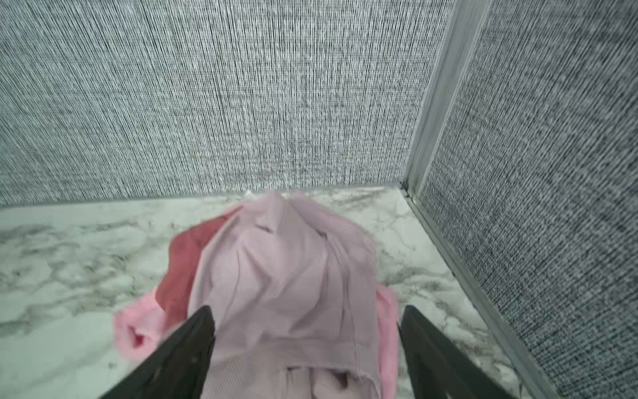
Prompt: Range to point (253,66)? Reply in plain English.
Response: It's 37.2 cm away.

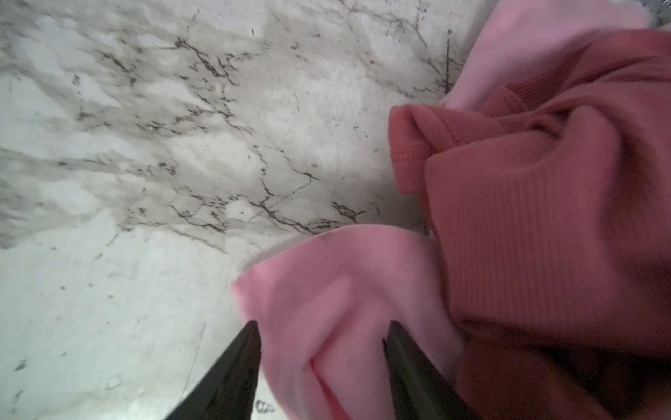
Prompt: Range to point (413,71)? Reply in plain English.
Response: It's 13.6 cm away.

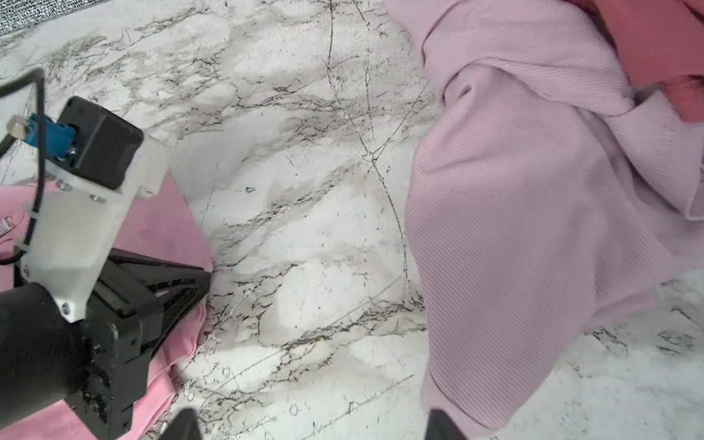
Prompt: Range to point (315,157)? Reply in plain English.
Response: It's 31.9 cm away.

